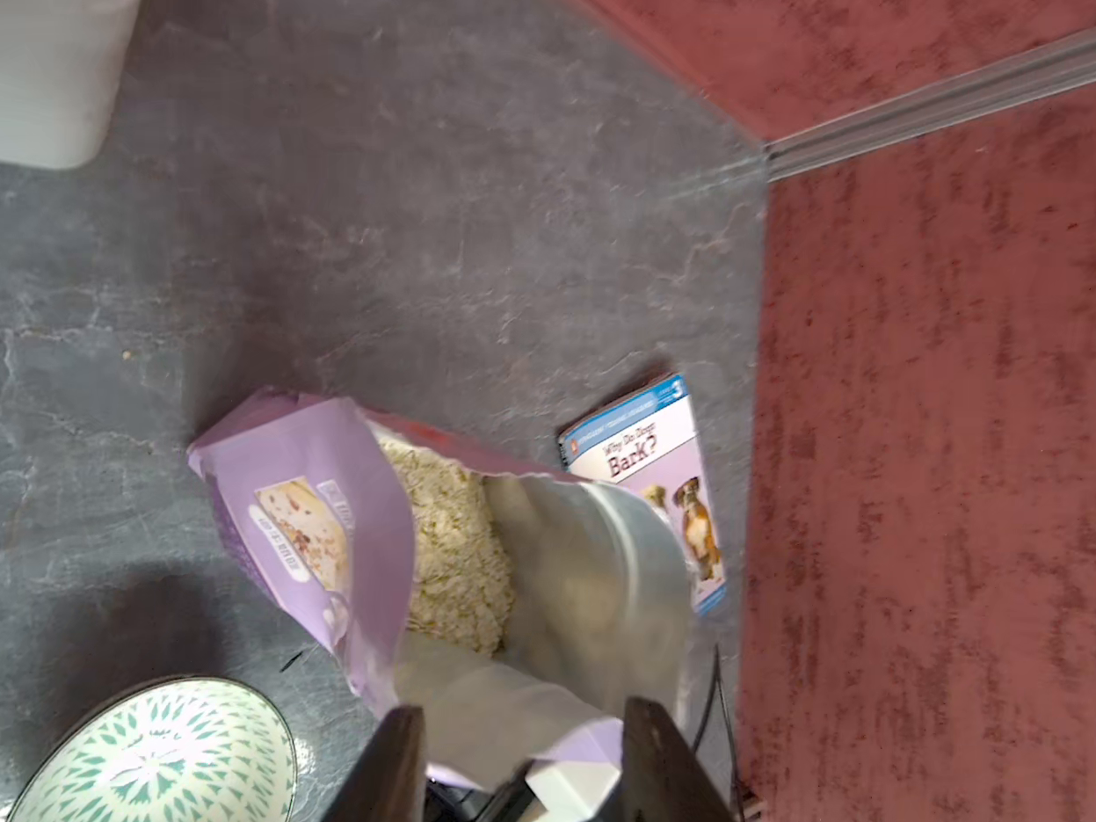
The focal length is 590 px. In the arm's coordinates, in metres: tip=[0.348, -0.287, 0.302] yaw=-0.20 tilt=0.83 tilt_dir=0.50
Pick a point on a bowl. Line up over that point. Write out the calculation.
Bowl: pixel (148, 820)
Going straight down, the gripper lands at: (176, 512)
Offset right in the picture: about -0.013 m
Offset up in the picture: about -0.141 m
Picture right, in the arm's axes = (cos(yaw), sin(yaw)) = (cos(-0.20), sin(-0.20)) = (0.980, -0.199)
Picture up, in the arm's axes = (-sin(yaw), cos(yaw)) = (0.199, 0.980)
Move = offset right * picture right + offset up * picture up = -0.013 * (0.980, -0.199) + (-0.141) * (0.199, 0.980) = (-0.041, -0.136) m
Target = tip + move = (0.348, -0.287) + (-0.041, -0.136) = (0.307, -0.423) m
Length of the move = sqrt((-0.041)^2 + (-0.136)^2) = 0.142 m
Lined up before moving (within 0.02 m)? 0.142 >= 0.02, so no
